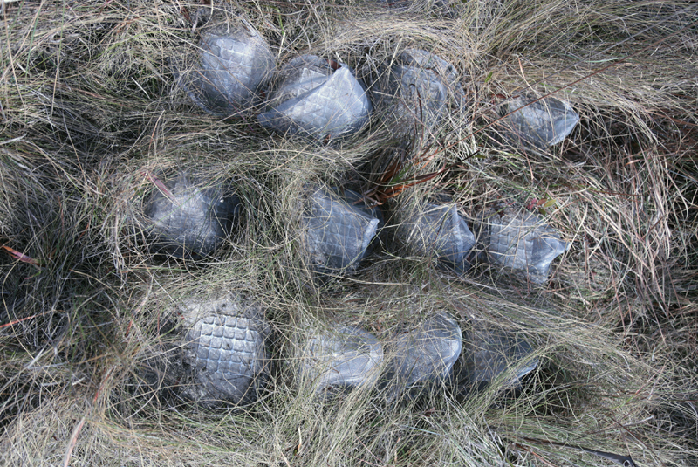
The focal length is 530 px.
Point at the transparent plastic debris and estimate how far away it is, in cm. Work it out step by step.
Location: (317, 100)
Edge pixels: (270, 99), (369, 100)
Apparent span = sqrt((369 - 270)^2 + (100 - 99)^2) = 99 px
Real span: about 12.0 cm
Depth = focal length * real span / apparent span = 530 * 12.0 / 99 = 64.2 cm
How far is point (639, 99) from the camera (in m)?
0.714
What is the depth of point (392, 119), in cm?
66.9
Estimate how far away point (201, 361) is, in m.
0.632
